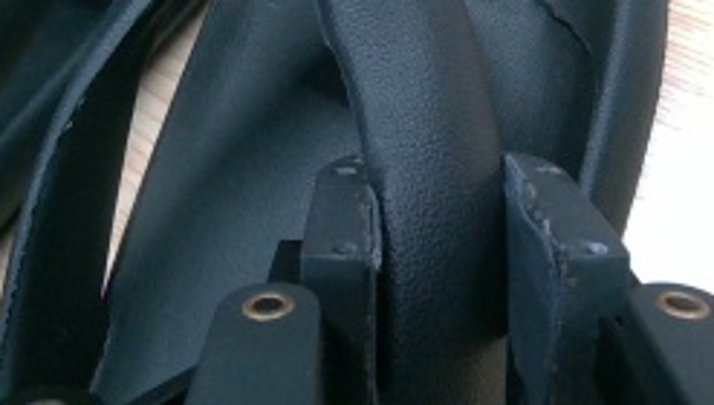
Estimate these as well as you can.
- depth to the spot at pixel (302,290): 7.4 cm
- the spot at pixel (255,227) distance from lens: 16.0 cm
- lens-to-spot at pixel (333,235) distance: 7.8 cm
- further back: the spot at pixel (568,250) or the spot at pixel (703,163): the spot at pixel (703,163)
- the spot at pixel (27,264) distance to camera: 15.8 cm
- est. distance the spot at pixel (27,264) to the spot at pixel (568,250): 13.6 cm
